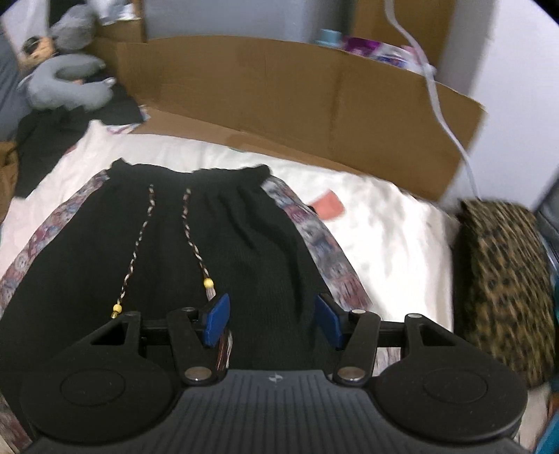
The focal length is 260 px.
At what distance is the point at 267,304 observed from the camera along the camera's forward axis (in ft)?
0.943

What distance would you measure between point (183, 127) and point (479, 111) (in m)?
0.634

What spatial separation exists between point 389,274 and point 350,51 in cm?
39.3

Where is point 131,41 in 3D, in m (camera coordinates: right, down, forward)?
(-0.380, -0.516, 0.439)

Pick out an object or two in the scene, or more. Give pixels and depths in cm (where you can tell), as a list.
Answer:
- grey plush pillow (66,87)
- cardboard wall (280,101): 44.8 cm
- white sheet (384,224): 38.0 cm
- leopard-print cloth (503,279)

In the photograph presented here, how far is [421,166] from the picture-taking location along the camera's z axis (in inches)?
15.35

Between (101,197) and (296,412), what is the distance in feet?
1.493

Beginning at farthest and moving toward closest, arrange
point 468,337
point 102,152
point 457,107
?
point 102,152, point 457,107, point 468,337

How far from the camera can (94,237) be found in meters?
0.320

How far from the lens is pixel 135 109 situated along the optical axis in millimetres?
577

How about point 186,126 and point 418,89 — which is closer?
point 418,89

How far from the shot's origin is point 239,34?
1.304ft

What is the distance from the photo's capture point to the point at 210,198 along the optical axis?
1.178 ft

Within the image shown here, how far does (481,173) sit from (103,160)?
2.425 ft

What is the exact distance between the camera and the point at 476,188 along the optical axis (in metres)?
0.357

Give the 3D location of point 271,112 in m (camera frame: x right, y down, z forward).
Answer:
(-0.009, -0.252, 0.474)

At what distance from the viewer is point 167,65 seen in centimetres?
48.1

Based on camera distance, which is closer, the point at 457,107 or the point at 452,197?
the point at 457,107
